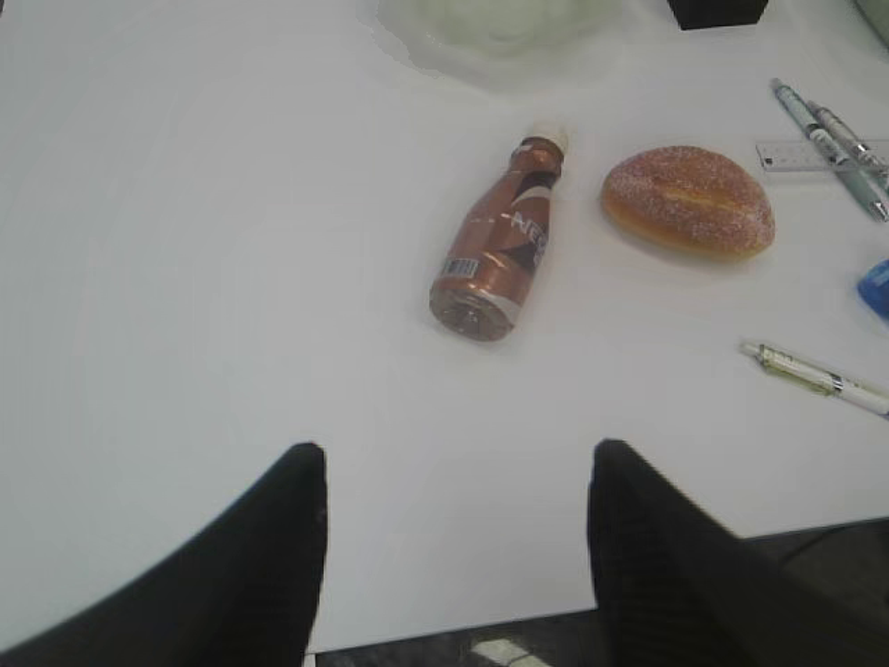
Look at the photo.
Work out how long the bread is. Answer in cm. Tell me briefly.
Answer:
I'd put the bread at 11.4 cm.
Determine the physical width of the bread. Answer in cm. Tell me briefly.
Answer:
It measures about 6.8 cm.
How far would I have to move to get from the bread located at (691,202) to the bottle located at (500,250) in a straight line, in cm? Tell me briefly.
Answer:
Roughly 13.1 cm in a straight line.
